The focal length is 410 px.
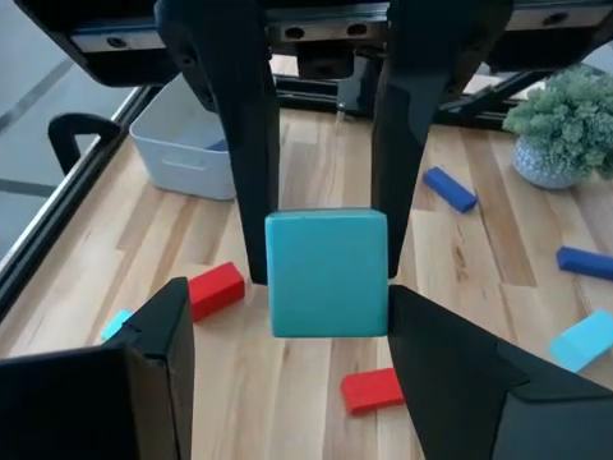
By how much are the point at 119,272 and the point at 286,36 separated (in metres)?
0.368

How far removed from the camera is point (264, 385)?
1.187 feet

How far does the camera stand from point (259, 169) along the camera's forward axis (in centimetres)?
11.5

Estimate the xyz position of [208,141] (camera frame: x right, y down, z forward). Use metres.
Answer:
(-0.140, -0.126, 0.584)

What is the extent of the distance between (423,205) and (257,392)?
0.316 metres

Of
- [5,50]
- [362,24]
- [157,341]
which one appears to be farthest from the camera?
[5,50]

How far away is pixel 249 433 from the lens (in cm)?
33.3

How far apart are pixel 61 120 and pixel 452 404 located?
61.0 centimetres

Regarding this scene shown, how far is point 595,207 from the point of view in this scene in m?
0.557

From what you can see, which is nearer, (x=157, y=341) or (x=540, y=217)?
(x=157, y=341)

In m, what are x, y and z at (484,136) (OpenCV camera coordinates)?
(0.277, -0.146, 0.656)

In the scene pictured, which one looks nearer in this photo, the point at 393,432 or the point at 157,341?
the point at 157,341

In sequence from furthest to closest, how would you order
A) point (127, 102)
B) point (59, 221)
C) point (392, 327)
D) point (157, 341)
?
point (127, 102)
point (59, 221)
point (392, 327)
point (157, 341)

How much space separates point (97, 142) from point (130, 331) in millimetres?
561

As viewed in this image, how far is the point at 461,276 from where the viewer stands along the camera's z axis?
1.519 ft

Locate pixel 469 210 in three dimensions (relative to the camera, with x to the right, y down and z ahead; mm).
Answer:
(206, -25, 536)

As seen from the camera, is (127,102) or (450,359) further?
(127,102)

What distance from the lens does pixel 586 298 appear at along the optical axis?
17.90 inches

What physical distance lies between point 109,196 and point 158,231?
0.094m

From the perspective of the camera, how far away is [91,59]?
0.149 meters

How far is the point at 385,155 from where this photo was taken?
0.403 ft

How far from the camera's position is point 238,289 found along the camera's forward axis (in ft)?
1.335

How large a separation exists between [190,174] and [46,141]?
1.886 metres
